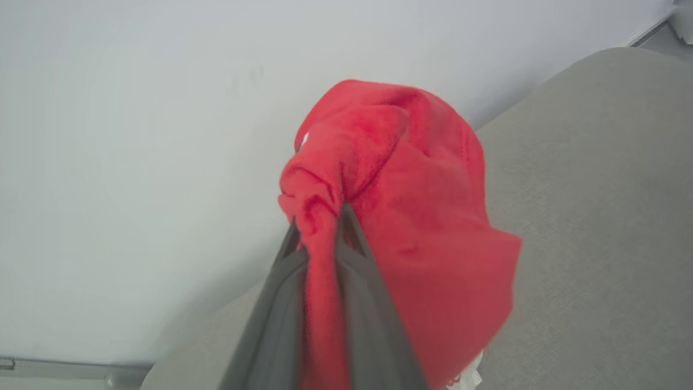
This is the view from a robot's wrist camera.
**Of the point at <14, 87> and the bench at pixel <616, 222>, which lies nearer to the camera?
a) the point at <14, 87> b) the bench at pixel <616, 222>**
a) the point at <14, 87>

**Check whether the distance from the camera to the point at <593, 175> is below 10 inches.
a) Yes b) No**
b) No

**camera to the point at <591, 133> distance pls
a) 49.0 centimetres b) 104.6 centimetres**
a) 49.0 centimetres

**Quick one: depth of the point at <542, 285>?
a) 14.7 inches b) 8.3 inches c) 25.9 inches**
a) 14.7 inches

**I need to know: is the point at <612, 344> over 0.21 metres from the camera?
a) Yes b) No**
a) Yes

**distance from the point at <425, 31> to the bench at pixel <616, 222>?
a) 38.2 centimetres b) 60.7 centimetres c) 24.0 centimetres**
a) 38.2 centimetres

